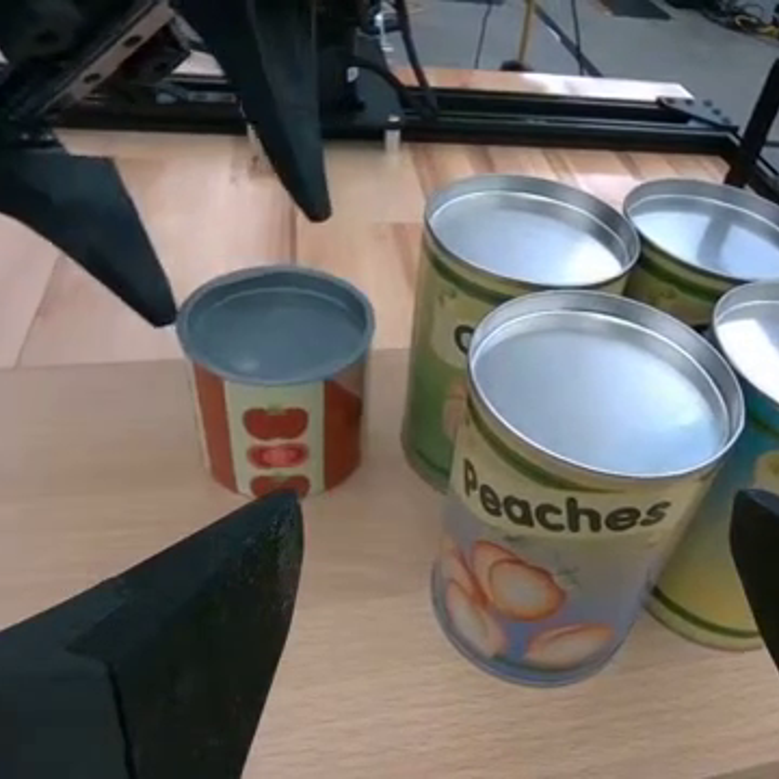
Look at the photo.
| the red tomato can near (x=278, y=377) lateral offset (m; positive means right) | -0.069 |
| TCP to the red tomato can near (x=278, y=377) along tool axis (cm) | 11.4 |
